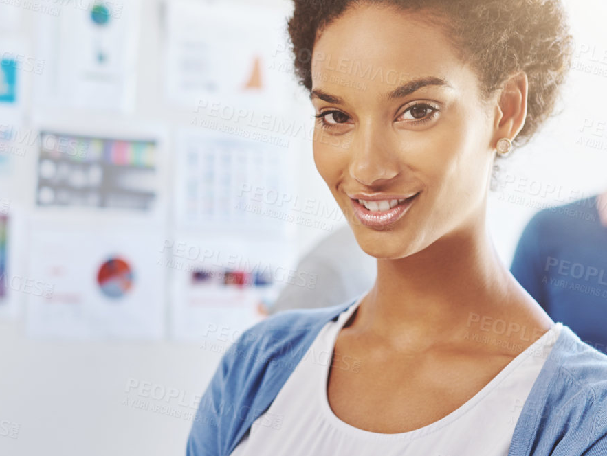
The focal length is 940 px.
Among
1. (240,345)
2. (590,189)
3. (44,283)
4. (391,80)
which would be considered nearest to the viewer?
(391,80)

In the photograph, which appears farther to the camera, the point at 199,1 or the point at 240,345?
the point at 199,1

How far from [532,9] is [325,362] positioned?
1.54 ft

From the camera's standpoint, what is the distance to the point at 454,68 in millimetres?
1020

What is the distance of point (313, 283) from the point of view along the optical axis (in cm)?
166

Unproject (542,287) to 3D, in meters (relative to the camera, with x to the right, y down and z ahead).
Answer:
(0.49, 0.12, 1.98)

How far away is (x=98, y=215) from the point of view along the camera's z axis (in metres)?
2.31

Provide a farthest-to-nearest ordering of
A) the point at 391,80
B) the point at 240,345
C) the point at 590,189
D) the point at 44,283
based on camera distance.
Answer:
the point at 590,189
the point at 44,283
the point at 240,345
the point at 391,80

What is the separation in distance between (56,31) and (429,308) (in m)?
1.49

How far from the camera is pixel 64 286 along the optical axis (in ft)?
7.40

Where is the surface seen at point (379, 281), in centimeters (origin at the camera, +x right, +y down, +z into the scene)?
(9, 7, 115)

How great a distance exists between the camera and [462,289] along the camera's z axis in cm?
108

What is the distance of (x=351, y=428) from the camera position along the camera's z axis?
1.04 metres

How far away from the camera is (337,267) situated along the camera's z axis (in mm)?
1663

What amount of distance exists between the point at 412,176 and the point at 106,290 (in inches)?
57.8

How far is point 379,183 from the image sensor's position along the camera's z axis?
3.25 ft

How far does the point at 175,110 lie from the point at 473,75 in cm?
148

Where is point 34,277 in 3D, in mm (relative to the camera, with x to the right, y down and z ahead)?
(-652, 117, 2219)

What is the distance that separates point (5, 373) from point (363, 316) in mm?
1284

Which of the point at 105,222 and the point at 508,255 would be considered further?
the point at 508,255

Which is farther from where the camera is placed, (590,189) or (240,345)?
(590,189)

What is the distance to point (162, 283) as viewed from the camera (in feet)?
7.87

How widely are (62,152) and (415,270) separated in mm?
1380
